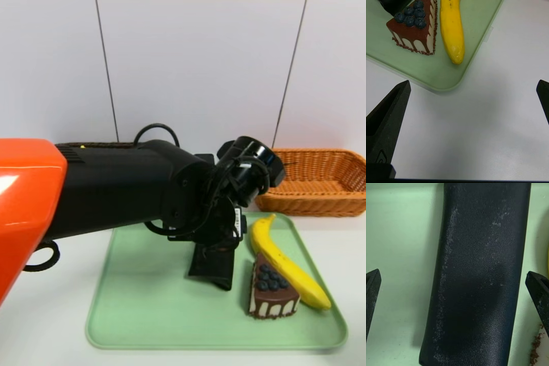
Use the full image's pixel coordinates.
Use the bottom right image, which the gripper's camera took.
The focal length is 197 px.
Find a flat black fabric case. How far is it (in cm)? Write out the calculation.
Position in the image: (477, 277)
Endpoints: (435, 268), (519, 280)
Size in the image = sqrt((519 - 435)^2 + (280 - 268)^2) = 85 px
Real size ≈ 6.7 cm
Depth = focal length * real size / size in the image = 197 * 6.7 / 85 = 15.5 cm
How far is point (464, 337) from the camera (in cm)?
14.8
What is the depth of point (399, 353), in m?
0.183
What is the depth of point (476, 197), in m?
0.156
